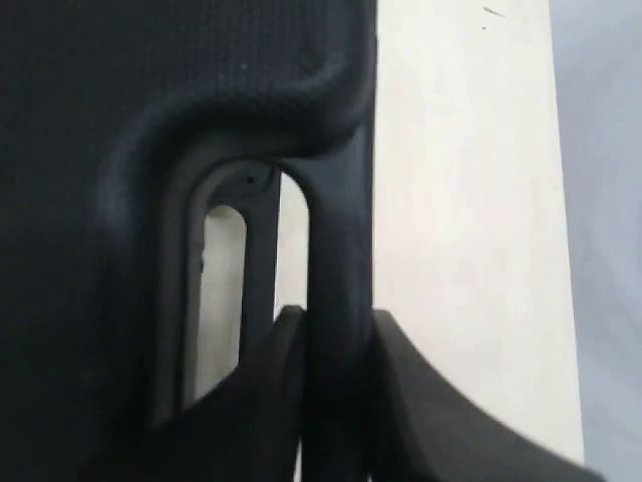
If I drew a straight line from point (457,351) to point (465,340), how long would it be, in centimeters? Answer: Best guess: 1.1cm.
Give me the range from the camera to point (317,229). [centimeters] Answer: About 9.7cm from the camera.
how far point (479,248) from point (474,242)
[centimeters] Answer: It comes to 0.7cm.
At what distance from the camera does point (626,388) appear, in centimeters? Answer: Around 80.0cm.
Determine the distance from point (626,388) to point (354,461). [centimeters] Answer: approx 88.2cm
please estimate depth for point (479,248)
[centimeters] Answer: I'd estimate 36.3cm.
For this image, determine the depth of point (354,461). [centimeters] Answer: Point (354,461) sits about 9.8cm away.
